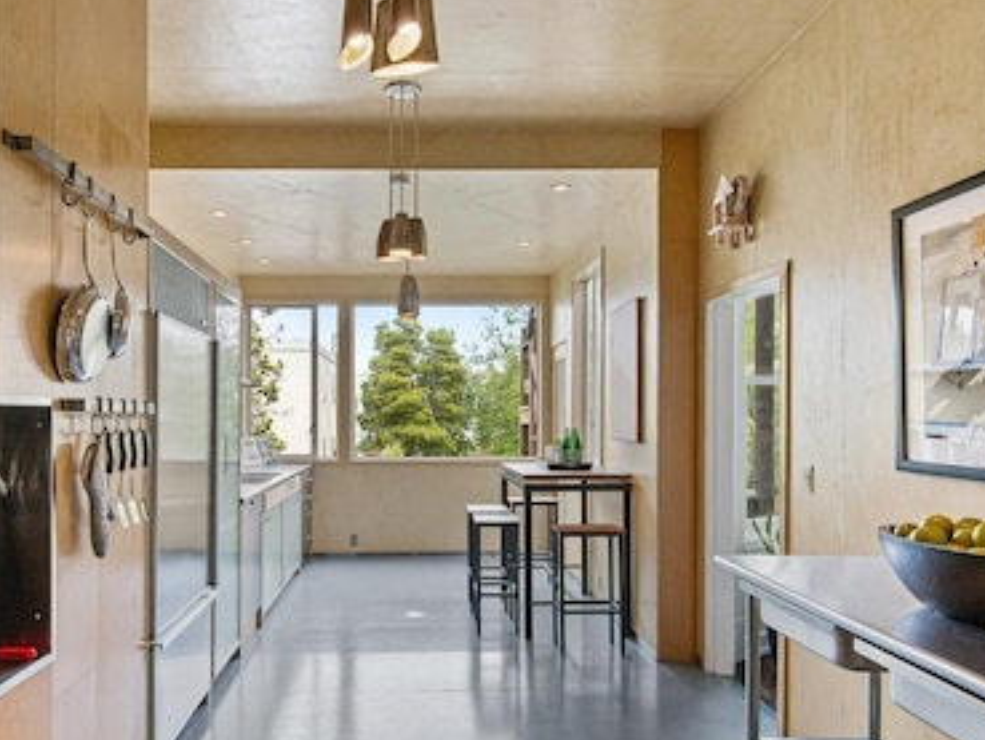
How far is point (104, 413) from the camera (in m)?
2.471
